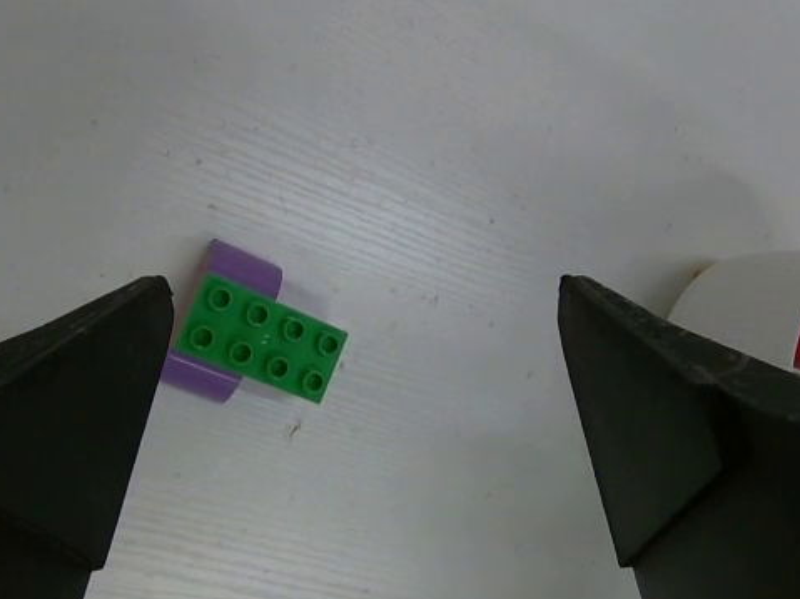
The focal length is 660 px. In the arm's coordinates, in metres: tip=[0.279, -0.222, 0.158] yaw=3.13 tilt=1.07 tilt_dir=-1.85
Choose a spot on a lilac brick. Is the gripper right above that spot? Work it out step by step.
Lilac brick: at (241, 264)
Spot straight below the gripper: (245, 293)
Error right in the picture ≈ 0.002 m
Error up in the picture ≈ 0.012 m
Picture right, in the arm's axes = (cos(yaw), sin(yaw)) = (cos(3.13), sin(3.13)) = (-1.000, 0.012)
Picture up, in the arm's axes = (-sin(yaw), cos(yaw)) = (-0.012, -1.000)
Move = error right × picture right + error up × picture up = 0.002 × (-1.000, 0.012) + 0.012 × (-0.012, -1.000) = (-0.002, -0.012) m
New position = tip + move = (0.279, -0.222) + (-0.002, -0.012) = (0.277, -0.234) m
Length of the move = √((-0.002)² + (-0.012)²) = 0.012 m
Lined up (within 0.02 m)? 0.012 < 0.02, so yes
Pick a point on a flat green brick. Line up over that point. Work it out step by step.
Flat green brick: at (261, 341)
Spot straight below the gripper: (245, 293)
Error right in the picture ≈ 0.006 m
Error up in the picture ≈ -0.018 m
Picture right, in the arm's axes = (cos(yaw), sin(yaw)) = (cos(3.13), sin(3.13)) = (-1.000, 0.012)
Picture up, in the arm's axes = (-sin(yaw), cos(yaw)) = (-0.012, -1.000)
Move = error right × picture right + error up × picture up = 0.006 × (-1.000, 0.012) + (-0.018) × (-0.012, -1.000) = (-0.006, 0.018) m
New position = tip + move = (0.279, -0.222) + (-0.006, 0.018) = (0.273, -0.204) m
Length of the move = √((-0.006)² + 0.018²) = 0.019 m
Lined up before the move (within 0.02 m)? 0.019 < 0.02, so yes
